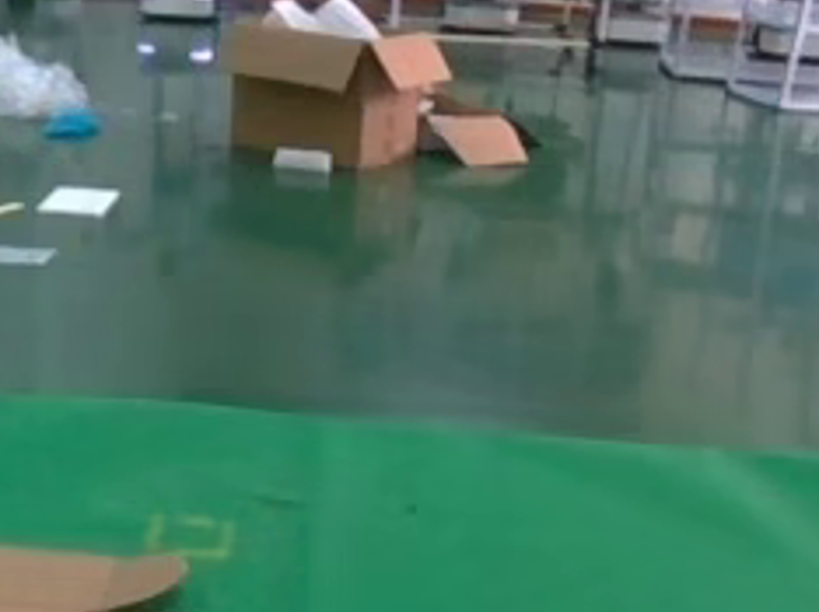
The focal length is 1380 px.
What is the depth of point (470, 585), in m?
0.61
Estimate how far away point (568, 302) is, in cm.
334.6
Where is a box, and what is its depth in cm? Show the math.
Pixel: (341, 96)
Opposite edges: (235, 89), (419, 106)
Size in the image = sqrt((419 - 235)**2 + (106 - 89)**2) = 185 px
Real size ~ 57.3 cm
Distance = focal length * real size / size in the image = 1380 * 57.3 / 185 = 427.4 cm
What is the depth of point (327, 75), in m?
4.05
